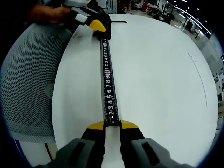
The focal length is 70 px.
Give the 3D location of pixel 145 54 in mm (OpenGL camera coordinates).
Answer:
(93, 89, -181)

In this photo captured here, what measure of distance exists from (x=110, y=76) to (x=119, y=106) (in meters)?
0.06

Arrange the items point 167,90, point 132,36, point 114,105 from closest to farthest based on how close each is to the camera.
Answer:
point 114,105, point 167,90, point 132,36

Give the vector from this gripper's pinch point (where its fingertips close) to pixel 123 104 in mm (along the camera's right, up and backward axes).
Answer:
(17, 28, -12)

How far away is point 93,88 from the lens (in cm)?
15.0

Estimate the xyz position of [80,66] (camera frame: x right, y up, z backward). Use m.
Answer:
(-0.084, 0.052, -0.173)

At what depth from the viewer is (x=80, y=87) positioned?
152mm

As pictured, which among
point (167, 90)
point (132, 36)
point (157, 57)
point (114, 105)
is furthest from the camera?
point (132, 36)

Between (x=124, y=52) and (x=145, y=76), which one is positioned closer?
(x=145, y=76)

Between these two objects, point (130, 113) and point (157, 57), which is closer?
point (130, 113)

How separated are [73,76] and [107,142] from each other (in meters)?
0.17

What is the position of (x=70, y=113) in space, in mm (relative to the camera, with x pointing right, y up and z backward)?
(-92, -58, -132)

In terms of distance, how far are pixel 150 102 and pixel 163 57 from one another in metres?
0.16

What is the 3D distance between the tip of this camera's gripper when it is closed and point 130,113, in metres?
0.03

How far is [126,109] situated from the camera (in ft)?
0.44

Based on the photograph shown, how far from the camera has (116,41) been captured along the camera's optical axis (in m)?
0.20

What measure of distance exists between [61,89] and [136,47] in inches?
9.49

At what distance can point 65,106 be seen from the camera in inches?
5.42

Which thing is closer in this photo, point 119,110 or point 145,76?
point 119,110

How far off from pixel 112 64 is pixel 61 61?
171mm

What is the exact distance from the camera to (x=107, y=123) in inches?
4.23

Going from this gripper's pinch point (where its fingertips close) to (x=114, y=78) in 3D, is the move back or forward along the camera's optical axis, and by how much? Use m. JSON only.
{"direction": "forward", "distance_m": 0.032}

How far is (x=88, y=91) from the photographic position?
14.9 cm

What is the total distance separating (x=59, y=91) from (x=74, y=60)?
0.10m

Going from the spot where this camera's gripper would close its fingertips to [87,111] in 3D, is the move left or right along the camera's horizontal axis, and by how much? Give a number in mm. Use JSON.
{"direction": "left", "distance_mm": 55}

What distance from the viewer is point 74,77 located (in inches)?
6.39

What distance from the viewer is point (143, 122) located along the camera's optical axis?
0.402 ft
